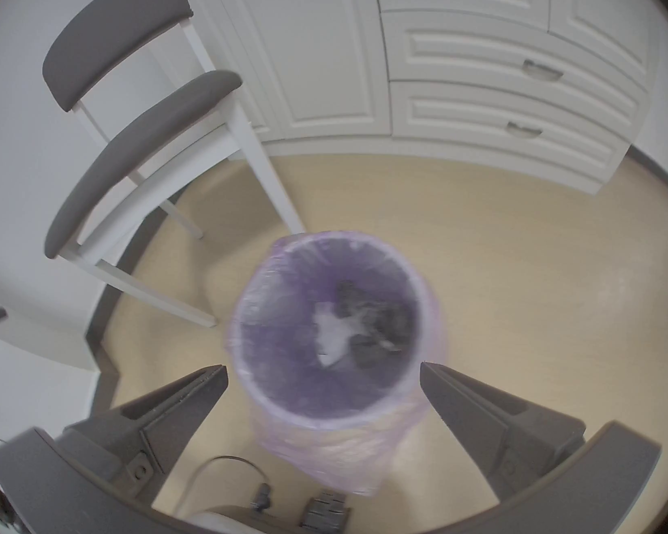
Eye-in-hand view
The picture puts the spot at pixel 151,142 at a depth of 15 cm.
Straight-line distance, the spot at pixel 151,142 to the spot at pixel 213,128: 8 cm.
In camera coordinates, the spot at pixel 336,311 has a depth of 30 cm.
The distance between the lens and the spot at pixel 415,140 is 60 cm.
Of the two, the spot at pixel 376,203 and the spot at pixel 452,236, the farther is the spot at pixel 376,203.
As far as I can tell, the spot at pixel 213,128 is 21 cm from the camera.
